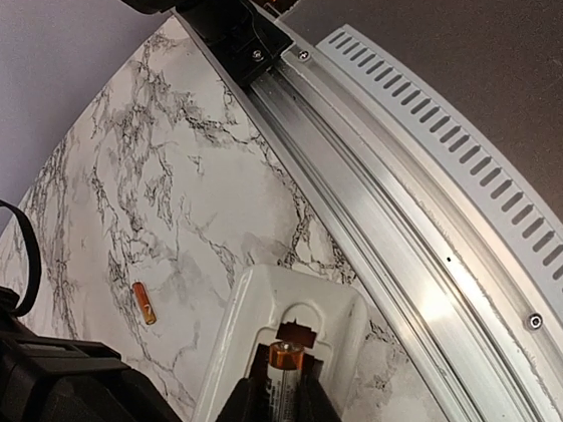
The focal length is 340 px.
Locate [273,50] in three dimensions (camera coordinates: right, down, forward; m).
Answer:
(-0.007, -0.153, 0.299)

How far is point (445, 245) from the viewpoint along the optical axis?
0.638 feet

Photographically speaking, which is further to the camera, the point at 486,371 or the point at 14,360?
the point at 486,371

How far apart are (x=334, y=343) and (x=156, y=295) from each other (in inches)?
9.25

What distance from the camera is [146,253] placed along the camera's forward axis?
31.3cm

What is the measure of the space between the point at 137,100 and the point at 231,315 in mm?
391

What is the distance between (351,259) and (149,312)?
190mm

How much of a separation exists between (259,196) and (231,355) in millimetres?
179

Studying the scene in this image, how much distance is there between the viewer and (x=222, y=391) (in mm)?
95

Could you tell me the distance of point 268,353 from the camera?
0.098 m

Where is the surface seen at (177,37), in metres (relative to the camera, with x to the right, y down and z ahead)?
(-0.143, -0.240, 0.411)

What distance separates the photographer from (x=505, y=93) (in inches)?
7.76

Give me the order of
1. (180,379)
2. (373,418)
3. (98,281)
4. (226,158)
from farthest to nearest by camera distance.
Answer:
(98,281) → (226,158) → (180,379) → (373,418)

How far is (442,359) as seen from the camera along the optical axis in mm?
175

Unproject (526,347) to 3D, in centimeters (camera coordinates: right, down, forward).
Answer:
(14.4, 7.9, 15.2)

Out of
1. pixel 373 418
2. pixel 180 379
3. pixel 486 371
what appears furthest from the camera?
pixel 180 379

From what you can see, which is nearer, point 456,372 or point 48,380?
point 48,380

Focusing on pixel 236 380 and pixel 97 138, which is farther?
pixel 97 138

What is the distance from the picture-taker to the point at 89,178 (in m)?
0.409

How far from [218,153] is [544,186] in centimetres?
26.4

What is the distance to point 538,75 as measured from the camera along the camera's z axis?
0.612 feet

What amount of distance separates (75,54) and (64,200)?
9.46 inches

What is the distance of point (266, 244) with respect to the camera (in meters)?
0.254
